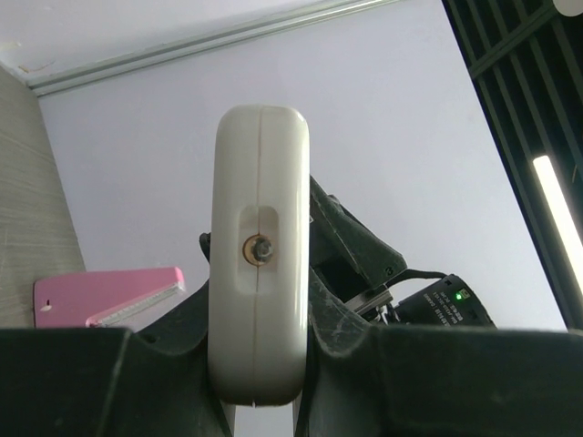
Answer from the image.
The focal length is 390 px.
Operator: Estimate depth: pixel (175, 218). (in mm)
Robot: ~793 mm
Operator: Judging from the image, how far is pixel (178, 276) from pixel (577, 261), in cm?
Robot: ~243.8 cm
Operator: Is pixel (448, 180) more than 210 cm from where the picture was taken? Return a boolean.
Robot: False
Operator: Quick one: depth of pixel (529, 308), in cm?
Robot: ~87.3 cm
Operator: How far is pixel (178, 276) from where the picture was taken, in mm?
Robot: ~564 mm
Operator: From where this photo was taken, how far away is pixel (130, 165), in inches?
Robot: ~31.2 in
